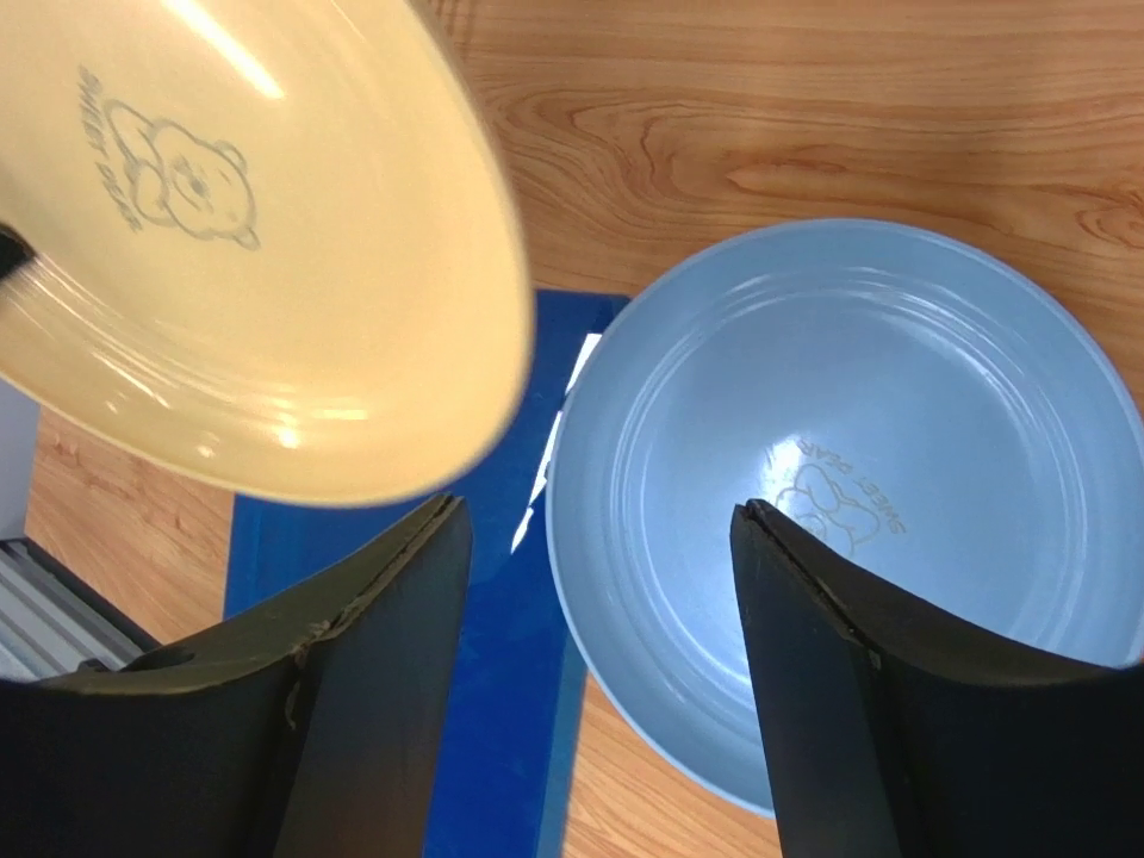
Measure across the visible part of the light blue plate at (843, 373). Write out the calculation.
Real size: about 19.9 cm
Edge pixels: (562, 606), (1115, 372)
Apparent size = sqrt((1115 - 562)^2 + (606 - 372)^2) = 600 px
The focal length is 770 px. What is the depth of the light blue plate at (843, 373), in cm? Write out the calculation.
Depth = focal length * real size / apparent size = 770 * 19.9 / 600 = 25.5 cm
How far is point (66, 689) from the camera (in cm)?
4.5
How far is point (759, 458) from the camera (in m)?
0.280
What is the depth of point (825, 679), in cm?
8.7
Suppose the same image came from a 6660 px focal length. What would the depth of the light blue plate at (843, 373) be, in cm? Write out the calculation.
Depth = focal length * real size / apparent size = 6660 * 19.9 / 600 = 220.9 cm
